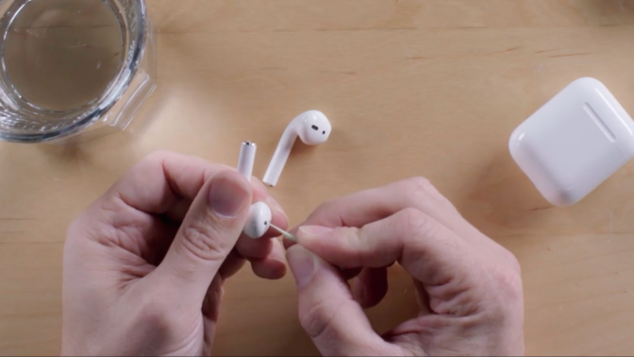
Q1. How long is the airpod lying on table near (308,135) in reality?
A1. about 1.6 inches

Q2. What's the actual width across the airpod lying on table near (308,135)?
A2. about 0.6 inches

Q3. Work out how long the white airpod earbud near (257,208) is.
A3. about 1.5 inches

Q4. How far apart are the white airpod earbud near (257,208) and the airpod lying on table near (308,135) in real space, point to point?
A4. about 2.1 inches

